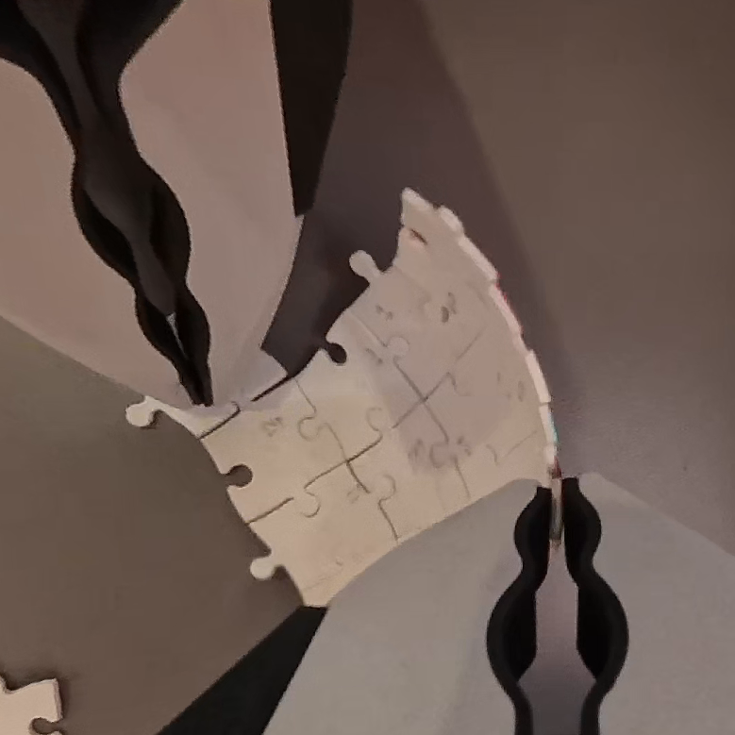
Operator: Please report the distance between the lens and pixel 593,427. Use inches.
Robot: 8.3 inches
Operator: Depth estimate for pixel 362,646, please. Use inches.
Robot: 3.4 inches
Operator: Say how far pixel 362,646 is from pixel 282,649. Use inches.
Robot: 0.4 inches
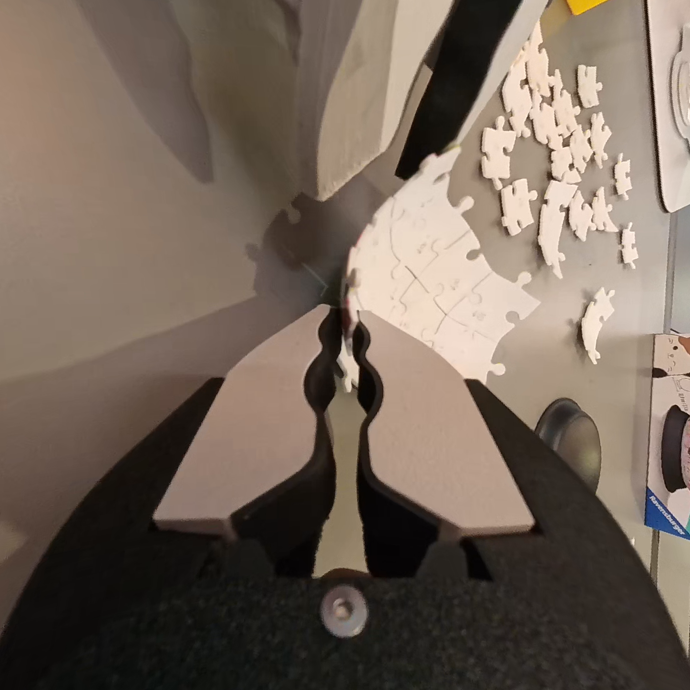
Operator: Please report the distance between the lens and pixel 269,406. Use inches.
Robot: 3.4 inches
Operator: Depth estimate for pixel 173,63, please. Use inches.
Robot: 4.5 inches
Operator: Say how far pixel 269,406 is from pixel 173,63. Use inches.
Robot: 4.2 inches
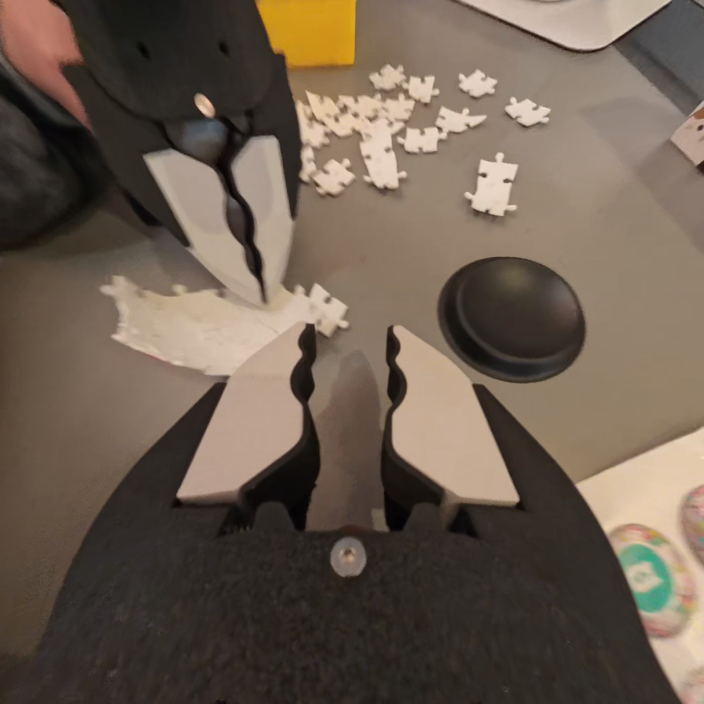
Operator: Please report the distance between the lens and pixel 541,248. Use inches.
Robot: 8.4 inches
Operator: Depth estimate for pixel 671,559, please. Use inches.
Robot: 5.6 inches
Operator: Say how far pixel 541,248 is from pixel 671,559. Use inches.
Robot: 7.4 inches
